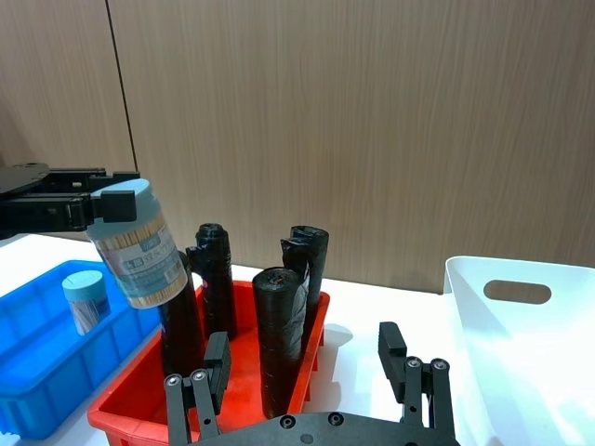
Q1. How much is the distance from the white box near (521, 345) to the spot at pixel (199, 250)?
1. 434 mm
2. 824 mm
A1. 1

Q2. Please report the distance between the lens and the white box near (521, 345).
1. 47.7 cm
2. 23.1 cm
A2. 1

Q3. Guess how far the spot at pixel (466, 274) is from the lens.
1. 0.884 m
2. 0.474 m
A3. 2

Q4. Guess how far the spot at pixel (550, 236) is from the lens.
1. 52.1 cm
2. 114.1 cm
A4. 1

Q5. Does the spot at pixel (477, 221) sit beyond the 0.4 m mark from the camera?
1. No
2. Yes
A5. 2

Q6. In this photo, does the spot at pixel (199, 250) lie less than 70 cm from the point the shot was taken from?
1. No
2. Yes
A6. 2

